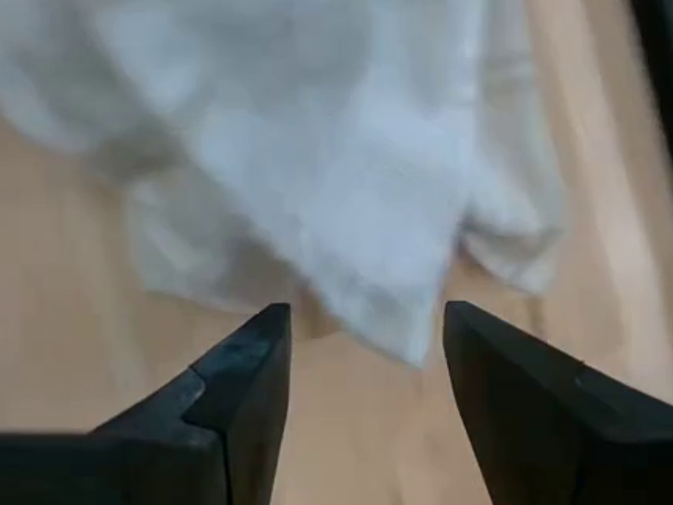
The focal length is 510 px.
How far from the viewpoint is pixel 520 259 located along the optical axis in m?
0.231

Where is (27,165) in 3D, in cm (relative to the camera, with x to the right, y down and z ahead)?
(-10.4, -2.9, 16.7)

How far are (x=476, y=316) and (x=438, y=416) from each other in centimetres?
13.3

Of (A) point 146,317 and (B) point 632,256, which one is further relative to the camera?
(B) point 632,256

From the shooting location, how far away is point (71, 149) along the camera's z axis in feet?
0.563

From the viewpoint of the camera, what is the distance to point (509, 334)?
3.49 inches

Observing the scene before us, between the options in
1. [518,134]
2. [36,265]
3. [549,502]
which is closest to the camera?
[549,502]

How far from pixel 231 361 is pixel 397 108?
156 millimetres

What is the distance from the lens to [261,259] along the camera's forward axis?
0.193m

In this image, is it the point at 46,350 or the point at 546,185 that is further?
the point at 546,185

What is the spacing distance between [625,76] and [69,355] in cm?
27.8

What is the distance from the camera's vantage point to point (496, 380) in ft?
0.274

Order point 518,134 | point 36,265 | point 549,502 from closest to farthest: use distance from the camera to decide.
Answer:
point 549,502, point 36,265, point 518,134

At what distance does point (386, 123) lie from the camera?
0.668 feet

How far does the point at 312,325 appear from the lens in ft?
0.655

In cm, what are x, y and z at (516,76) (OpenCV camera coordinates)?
(8.2, -8.1, 23.4)

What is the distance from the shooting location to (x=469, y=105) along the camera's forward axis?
21.8 centimetres

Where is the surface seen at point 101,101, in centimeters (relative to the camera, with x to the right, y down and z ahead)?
(-8.1, -5.2, 17.1)

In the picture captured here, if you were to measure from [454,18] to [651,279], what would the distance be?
0.526 feet

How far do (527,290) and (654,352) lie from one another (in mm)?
82

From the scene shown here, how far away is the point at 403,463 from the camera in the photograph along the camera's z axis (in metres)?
0.211

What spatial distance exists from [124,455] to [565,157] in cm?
24.9
